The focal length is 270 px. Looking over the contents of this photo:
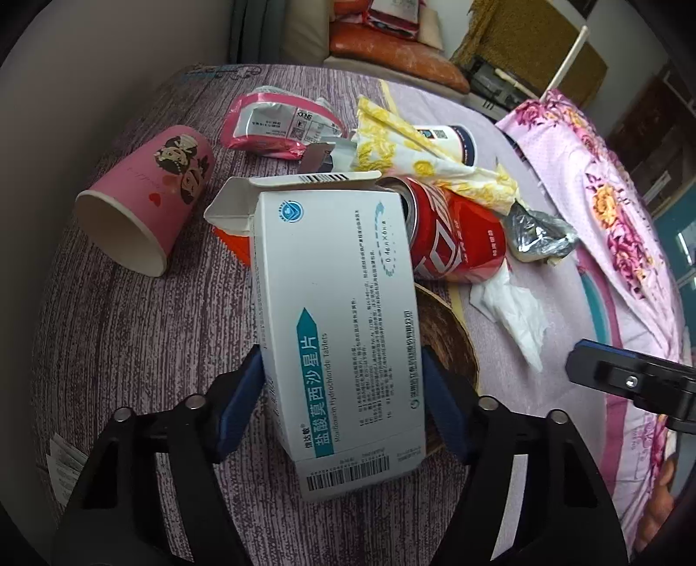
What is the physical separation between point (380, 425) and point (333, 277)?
62mm

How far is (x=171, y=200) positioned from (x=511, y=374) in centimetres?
26.4

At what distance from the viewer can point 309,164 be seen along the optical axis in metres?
0.16

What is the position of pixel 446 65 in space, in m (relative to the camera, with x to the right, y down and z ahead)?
(0.479, -0.981, 0.833)

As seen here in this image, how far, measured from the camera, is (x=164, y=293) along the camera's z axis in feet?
0.47

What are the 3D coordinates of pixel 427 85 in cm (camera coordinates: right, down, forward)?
(36.0, -81.9, 83.8)

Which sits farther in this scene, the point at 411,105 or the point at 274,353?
the point at 411,105

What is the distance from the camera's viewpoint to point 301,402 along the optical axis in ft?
0.29

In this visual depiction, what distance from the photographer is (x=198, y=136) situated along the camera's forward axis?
14.2 centimetres

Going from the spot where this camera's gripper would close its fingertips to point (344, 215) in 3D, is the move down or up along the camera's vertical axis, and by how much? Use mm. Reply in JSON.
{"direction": "up", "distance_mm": 61}

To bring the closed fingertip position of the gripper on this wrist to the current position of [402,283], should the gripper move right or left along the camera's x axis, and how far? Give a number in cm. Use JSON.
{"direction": "right", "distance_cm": 2.5}

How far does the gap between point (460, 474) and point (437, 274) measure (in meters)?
0.14

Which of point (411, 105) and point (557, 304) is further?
point (411, 105)

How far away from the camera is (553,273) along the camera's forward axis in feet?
0.79

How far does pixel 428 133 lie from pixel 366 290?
17.2cm

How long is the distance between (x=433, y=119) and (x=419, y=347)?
347mm

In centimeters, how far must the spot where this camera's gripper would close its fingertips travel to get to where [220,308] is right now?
7.6

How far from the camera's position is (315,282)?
95 mm

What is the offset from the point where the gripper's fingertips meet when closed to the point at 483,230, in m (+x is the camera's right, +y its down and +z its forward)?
(0.092, -0.069, 0.021)

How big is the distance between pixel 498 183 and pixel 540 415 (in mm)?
195

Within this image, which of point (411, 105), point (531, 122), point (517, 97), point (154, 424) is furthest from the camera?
point (517, 97)

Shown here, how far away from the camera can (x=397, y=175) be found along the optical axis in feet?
0.46

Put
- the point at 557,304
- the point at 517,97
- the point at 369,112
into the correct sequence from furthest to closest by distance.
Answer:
the point at 517,97, the point at 557,304, the point at 369,112

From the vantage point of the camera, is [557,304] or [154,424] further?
[557,304]

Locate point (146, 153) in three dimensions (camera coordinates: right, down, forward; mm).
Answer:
(-113, -76, 112)

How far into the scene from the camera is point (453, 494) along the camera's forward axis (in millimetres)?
126

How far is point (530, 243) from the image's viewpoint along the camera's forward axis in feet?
0.64
